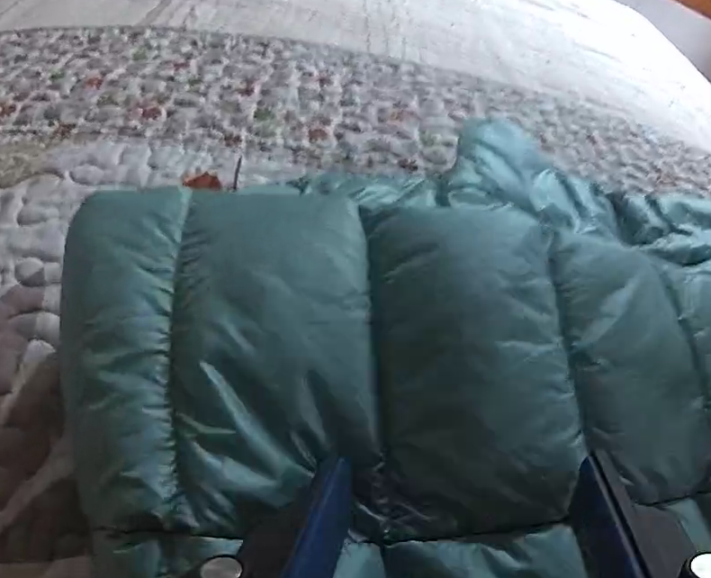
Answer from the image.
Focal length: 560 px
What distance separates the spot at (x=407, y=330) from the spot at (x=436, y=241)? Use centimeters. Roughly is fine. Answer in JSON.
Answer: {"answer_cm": 3}
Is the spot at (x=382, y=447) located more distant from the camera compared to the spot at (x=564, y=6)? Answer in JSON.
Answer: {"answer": false}
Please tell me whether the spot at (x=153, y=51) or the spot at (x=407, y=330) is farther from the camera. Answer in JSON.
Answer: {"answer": "spot at (x=153, y=51)"}
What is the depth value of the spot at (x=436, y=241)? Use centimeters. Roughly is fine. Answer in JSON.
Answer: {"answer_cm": 16}
